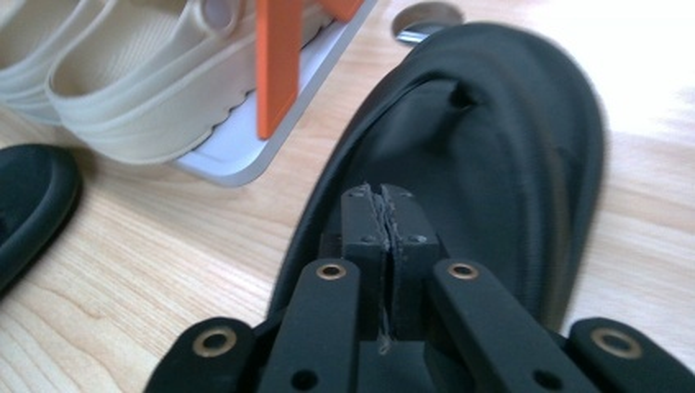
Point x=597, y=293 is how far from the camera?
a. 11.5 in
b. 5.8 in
b
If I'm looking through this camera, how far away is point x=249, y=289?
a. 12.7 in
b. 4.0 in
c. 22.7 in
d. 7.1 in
d
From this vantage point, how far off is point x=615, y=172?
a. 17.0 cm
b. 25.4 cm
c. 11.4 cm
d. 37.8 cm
a
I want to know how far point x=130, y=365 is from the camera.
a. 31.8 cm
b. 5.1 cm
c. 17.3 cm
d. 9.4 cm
c
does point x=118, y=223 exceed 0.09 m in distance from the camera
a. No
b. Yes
b
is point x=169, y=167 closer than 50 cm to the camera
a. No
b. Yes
b
